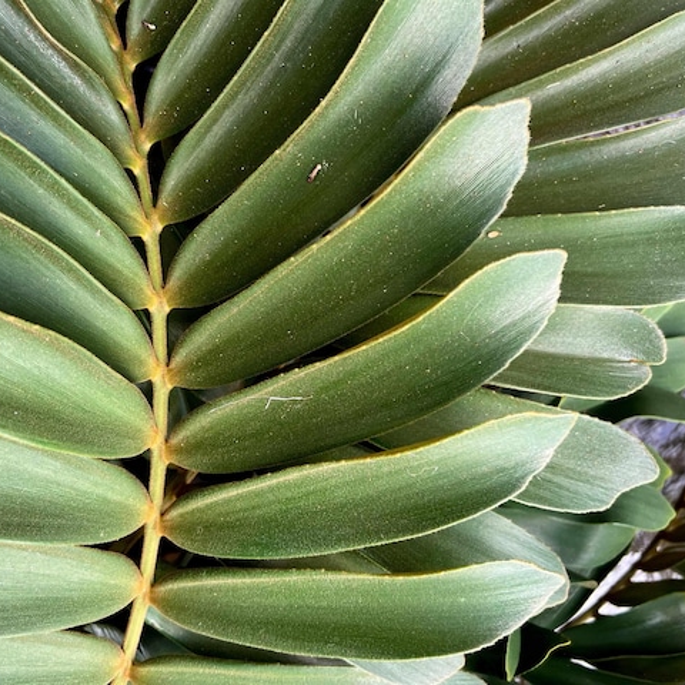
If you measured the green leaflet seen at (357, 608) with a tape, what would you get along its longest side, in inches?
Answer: 4.5 in
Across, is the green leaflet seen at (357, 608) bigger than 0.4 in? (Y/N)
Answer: Y
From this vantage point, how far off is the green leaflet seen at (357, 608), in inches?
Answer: 14.2 in
